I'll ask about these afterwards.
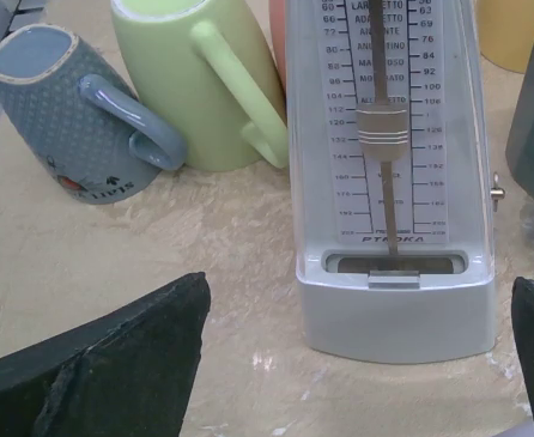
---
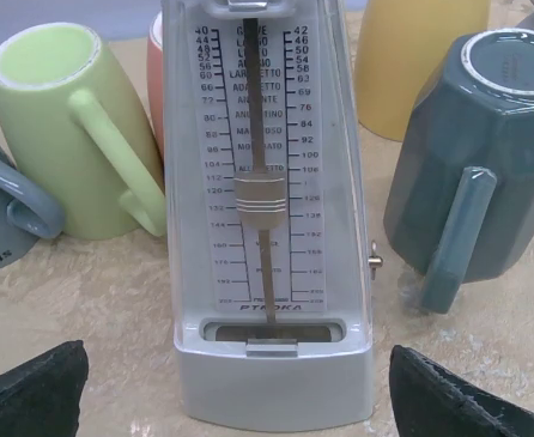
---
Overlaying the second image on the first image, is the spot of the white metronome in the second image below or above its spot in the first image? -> Below.
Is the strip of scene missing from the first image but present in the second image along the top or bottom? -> Top.
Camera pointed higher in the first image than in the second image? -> No.
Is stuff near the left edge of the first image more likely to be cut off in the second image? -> Yes.
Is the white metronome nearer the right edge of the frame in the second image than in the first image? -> No.
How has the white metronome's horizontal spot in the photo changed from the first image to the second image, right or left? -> Left.
